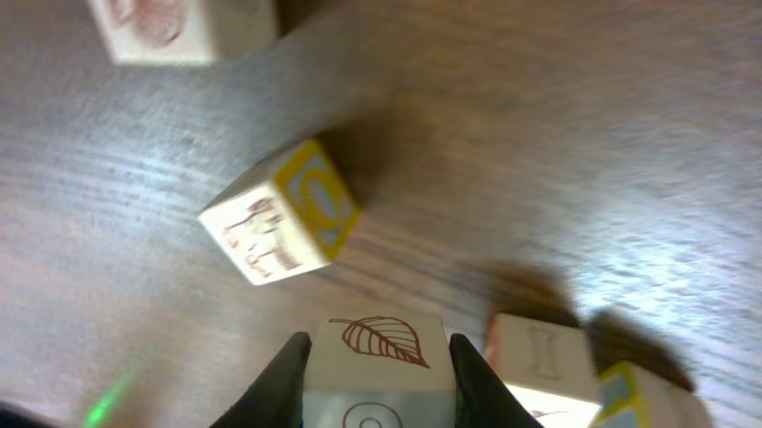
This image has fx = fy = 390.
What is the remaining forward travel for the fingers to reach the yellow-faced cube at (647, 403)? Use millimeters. 15mm.
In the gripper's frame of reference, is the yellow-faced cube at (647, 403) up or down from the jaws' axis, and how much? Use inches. 1.4in down.
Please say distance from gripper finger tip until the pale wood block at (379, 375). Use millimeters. 21mm.
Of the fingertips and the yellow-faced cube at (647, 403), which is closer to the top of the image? The fingertips.
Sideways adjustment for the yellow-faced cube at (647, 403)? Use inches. 3.4in right.
